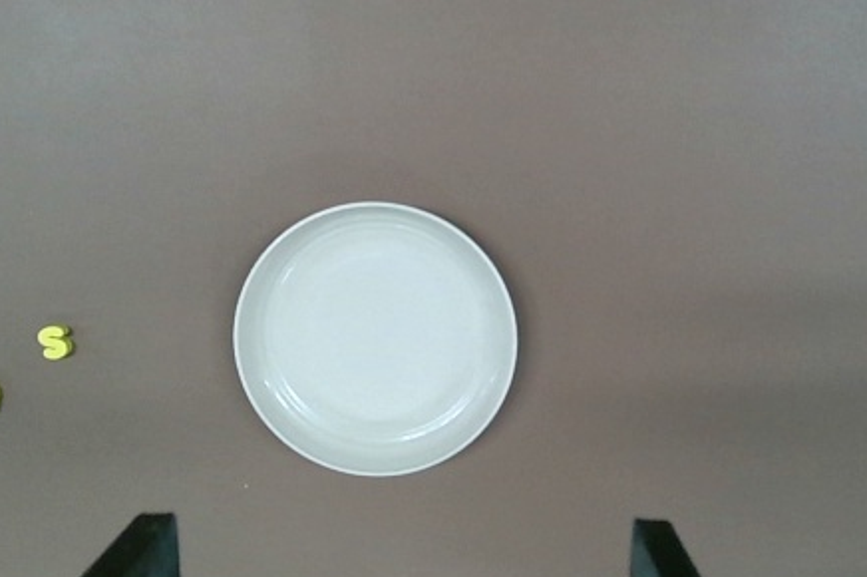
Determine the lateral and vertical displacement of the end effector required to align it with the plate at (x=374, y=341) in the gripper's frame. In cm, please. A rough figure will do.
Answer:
5 centimetres to the left / 5 centimetres down.
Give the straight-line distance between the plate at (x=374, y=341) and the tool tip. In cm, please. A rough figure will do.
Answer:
About 40 centimetres.
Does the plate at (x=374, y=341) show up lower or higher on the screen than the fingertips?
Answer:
Higher.
